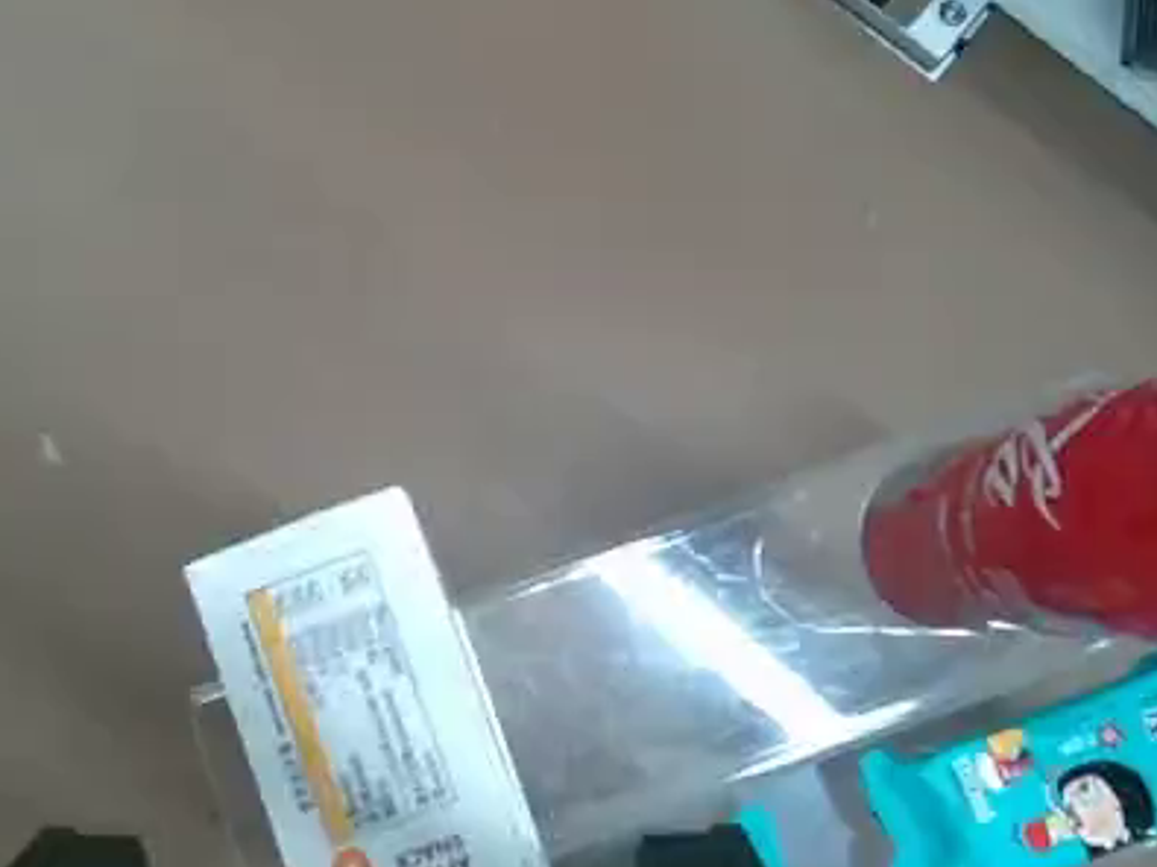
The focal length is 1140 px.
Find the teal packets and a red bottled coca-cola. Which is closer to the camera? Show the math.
Teal packets: at (1070, 786), depth ≈ 34.3 cm
Red bottled coca-cola: at (1120, 514), depth ≈ 20.3 cm
Comparison: 20.3 < 34.3
Closer to the camera: red bottled coca-cola
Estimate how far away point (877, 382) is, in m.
0.484
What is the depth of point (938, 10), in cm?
48.8
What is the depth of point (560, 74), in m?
0.495
